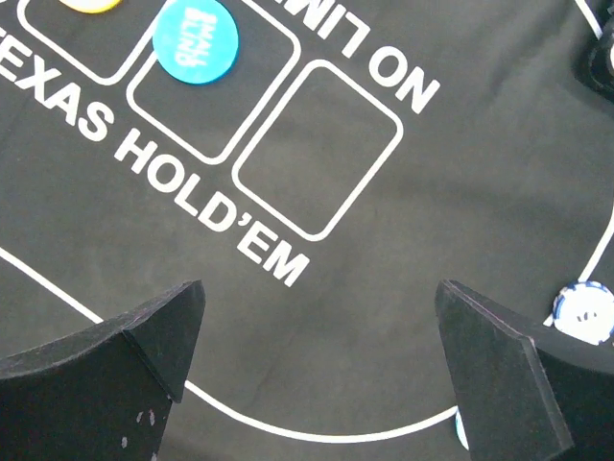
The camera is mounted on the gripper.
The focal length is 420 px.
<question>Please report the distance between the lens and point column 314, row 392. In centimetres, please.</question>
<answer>27.4 centimetres.</answer>
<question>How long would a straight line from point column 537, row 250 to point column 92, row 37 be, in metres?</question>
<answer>0.305 metres.</answer>
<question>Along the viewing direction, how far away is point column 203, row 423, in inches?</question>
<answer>11.0 inches.</answer>
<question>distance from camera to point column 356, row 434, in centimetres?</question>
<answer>27.6 centimetres.</answer>
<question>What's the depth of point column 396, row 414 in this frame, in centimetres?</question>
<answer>27.4 centimetres.</answer>
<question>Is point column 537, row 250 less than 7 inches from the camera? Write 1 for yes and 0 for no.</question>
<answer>0</answer>
